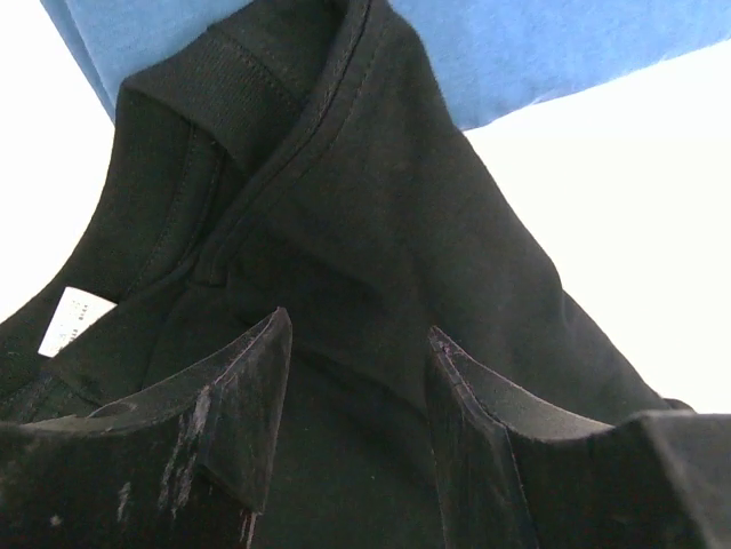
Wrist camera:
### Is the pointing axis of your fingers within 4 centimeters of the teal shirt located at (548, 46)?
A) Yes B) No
B) No

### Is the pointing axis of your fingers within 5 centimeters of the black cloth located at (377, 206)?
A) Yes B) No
A) Yes

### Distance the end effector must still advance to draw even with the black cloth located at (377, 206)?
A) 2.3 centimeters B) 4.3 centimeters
A) 2.3 centimeters

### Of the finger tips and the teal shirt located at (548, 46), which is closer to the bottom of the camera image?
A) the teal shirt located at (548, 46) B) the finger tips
B) the finger tips

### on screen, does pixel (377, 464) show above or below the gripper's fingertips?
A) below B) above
A) below

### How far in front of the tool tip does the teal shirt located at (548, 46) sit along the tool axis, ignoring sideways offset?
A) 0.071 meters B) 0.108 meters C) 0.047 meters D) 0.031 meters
A) 0.071 meters

